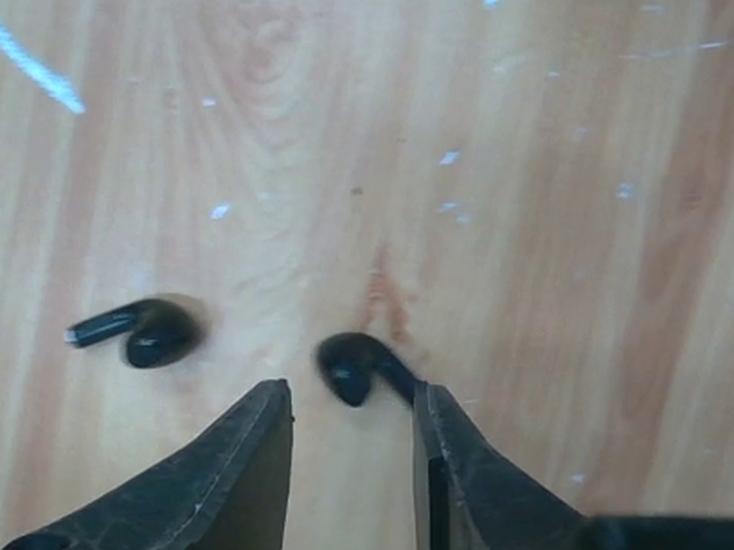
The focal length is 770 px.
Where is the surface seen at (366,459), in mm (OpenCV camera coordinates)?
(0, 45, 187)

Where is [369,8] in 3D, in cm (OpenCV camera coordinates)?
(0.1, -5.9, 17.5)

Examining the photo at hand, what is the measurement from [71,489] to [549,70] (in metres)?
0.154

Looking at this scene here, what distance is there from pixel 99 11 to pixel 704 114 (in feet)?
0.454

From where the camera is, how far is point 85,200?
184 millimetres

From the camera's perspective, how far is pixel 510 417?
184 mm

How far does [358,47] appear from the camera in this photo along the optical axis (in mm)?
176

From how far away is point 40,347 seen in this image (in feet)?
0.619

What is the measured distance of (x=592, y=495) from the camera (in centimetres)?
18.5

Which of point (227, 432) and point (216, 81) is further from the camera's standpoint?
point (216, 81)

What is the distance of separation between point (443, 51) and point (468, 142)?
2.1 centimetres

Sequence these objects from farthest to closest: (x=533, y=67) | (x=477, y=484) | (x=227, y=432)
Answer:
(x=533, y=67) > (x=227, y=432) > (x=477, y=484)

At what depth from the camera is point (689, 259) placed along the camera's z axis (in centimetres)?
17.7

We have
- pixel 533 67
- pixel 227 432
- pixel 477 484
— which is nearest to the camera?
pixel 477 484

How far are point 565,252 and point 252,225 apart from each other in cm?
7.3

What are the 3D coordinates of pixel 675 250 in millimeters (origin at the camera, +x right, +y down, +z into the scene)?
(71, -5, 177)

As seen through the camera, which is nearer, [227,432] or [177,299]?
[227,432]

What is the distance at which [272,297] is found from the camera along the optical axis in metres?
0.184

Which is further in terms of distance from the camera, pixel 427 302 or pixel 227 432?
pixel 427 302

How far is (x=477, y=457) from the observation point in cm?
10.2

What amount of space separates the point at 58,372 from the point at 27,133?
58mm

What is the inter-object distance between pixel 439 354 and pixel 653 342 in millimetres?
50

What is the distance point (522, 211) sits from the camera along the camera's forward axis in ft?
0.584
